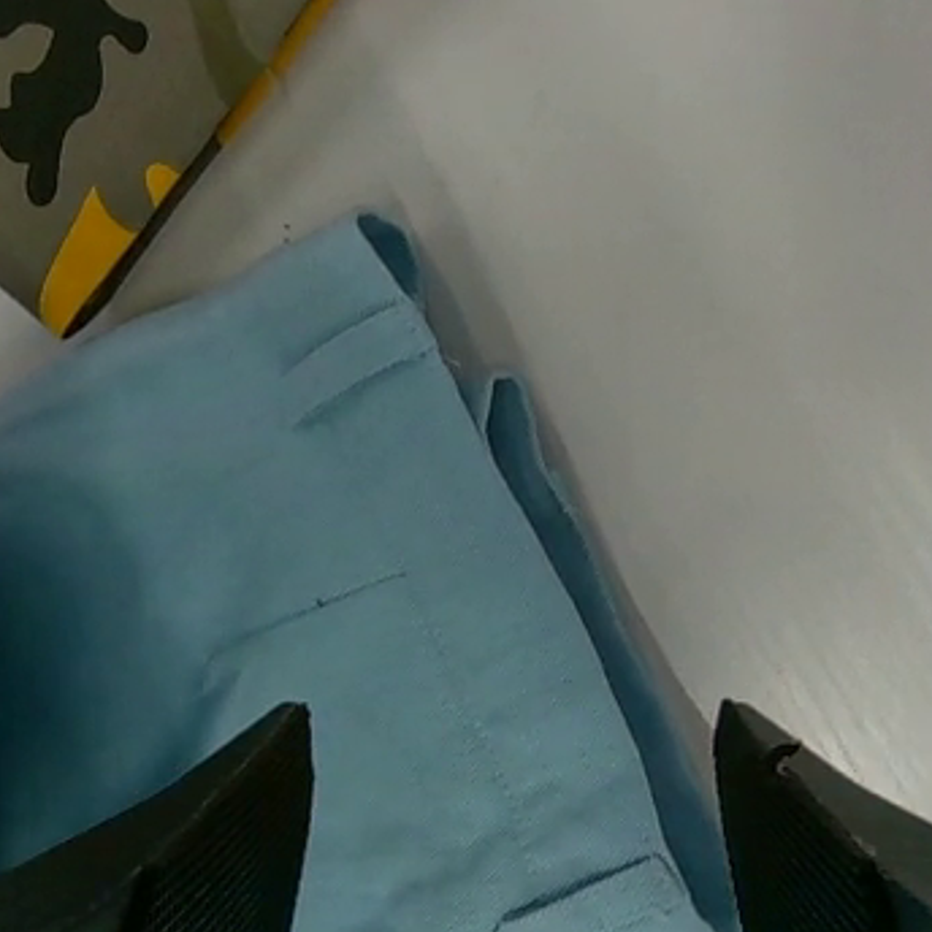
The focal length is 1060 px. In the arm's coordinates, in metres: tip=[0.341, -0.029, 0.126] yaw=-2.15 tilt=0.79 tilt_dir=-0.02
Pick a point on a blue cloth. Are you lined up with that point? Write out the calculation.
Blue cloth: at (237, 510)
Going straight down, the gripper lands at: (744, 570)
Error right in the picture ≈ -0.136 m
Error up in the picture ≈ 0.008 m
Picture right, in the arm's axes = (cos(yaw), sin(yaw)) = (cos(-2.15), sin(-2.15)) = (-0.547, -0.837)
Picture up, in the arm's axes = (-sin(yaw), cos(yaw)) = (0.837, -0.547)
Move = error right * picture right + error up * picture up = -0.136 * (-0.547, -0.837) + 0.008 * (0.837, -0.547) = (0.081, 0.109) m
Target = tip + move = (0.341, -0.029) + (0.081, 0.109) = (0.422, 0.080) m
Distance to move = sqrt(0.081^2 + 0.109^2) = 0.136 m
Lined up (within 0.02 m)? 0.136 >= 0.02, so no
